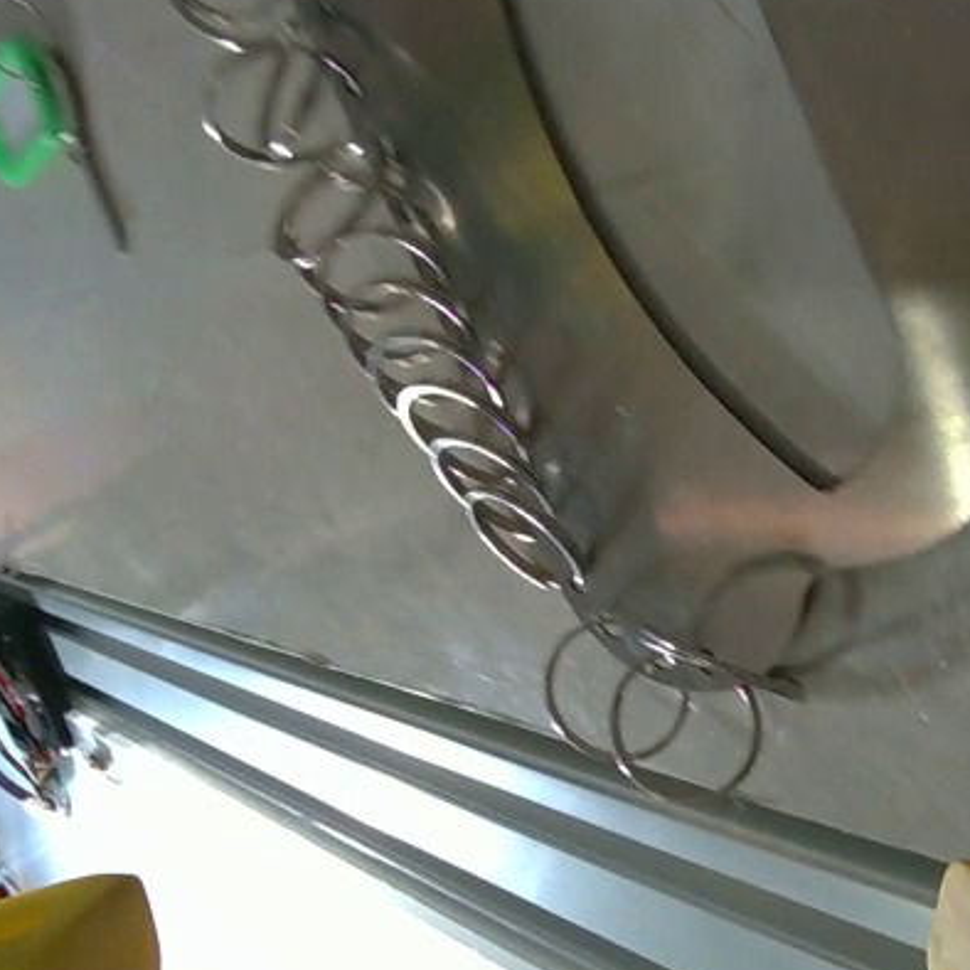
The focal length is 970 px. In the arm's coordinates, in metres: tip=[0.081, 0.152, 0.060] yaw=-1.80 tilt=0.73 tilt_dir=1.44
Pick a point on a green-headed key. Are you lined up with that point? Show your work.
Green-headed key: pixel (20, 107)
Spot straight below the gripper: (818, 660)
Offset right in the image ≈ -0.201 m
Offset up in the image ≈ 0.059 m
Image right, in the arm's axes = (cos(yaw), sin(yaw)) = (cos(-1.80), sin(-1.80)) = (-0.227, -0.974)
Image up, in the arm's axes = (-sin(yaw), cos(yaw)) = (0.974, -0.227)
Move = offset right · image right + offset up · image up = -0.201 · (-0.227, -0.974) + 0.059 · (0.974, -0.227) = (0.103, 0.182) m
Target = tip + move = (0.081, 0.152) + (0.103, 0.182) = (0.184, 0.334) m
Distance to move = √(0.103² + 0.182²) = 0.209 m
Lined up (within 0.02 m)? 0.209 ≥ 0.02, so no
